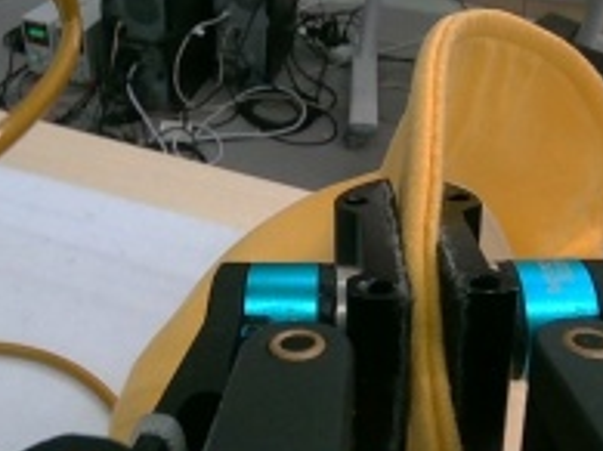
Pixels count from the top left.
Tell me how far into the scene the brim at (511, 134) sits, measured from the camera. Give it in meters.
about 0.196 meters

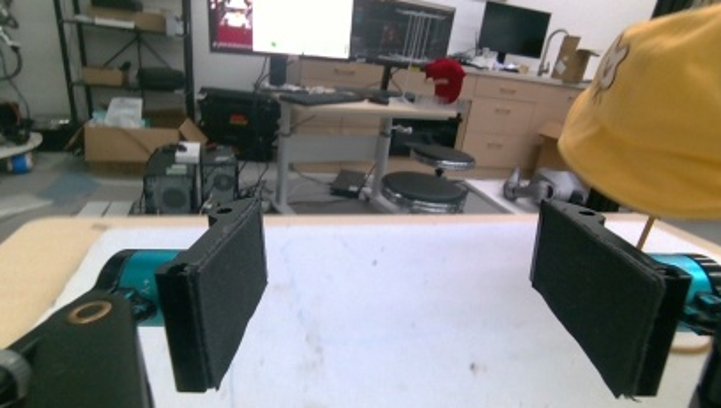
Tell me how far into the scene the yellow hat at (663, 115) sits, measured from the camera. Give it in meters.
about 0.272 meters

